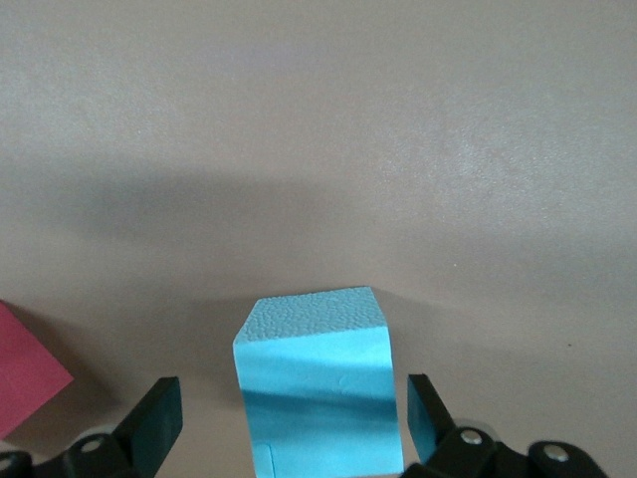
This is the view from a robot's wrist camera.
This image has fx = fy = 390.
**Question:** From the camera's view, which way should the gripper move to reach the light pink block at (32,375): right or left?
(A) left
(B) right
**Answer:** A

**Question:** If this photo were printed mirror-reversed across a two-page spread, which page would the light pink block at (32,375) be on, left or right?
(A) right
(B) left
**Answer:** A

